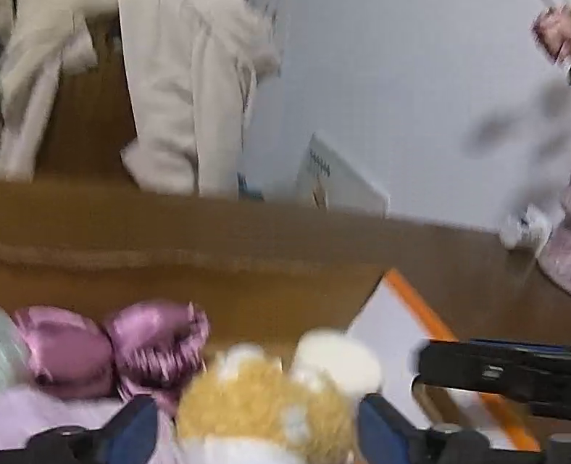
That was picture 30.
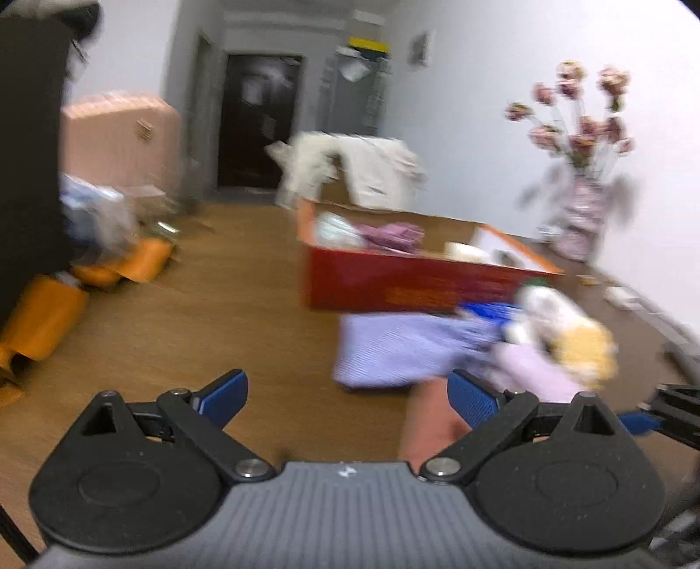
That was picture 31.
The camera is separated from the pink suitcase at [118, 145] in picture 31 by 42.8 centimeters.
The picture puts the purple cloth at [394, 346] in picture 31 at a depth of 24.7 centimeters.
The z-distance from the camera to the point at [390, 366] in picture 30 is 36.3 centimeters.
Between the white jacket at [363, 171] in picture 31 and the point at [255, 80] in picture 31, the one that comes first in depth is the white jacket at [363, 171] in picture 31.
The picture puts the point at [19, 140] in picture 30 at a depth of 90.1 centimeters.
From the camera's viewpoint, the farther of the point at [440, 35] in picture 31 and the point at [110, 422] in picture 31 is the point at [440, 35] in picture 31.
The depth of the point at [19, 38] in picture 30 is 85.8 centimeters.
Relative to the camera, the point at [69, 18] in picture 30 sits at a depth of 87.7 centimeters.
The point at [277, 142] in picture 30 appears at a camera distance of 179.2 centimeters.
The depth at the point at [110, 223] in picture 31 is 37.5 centimeters.
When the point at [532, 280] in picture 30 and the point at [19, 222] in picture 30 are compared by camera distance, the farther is the point at [532, 280] in picture 30.
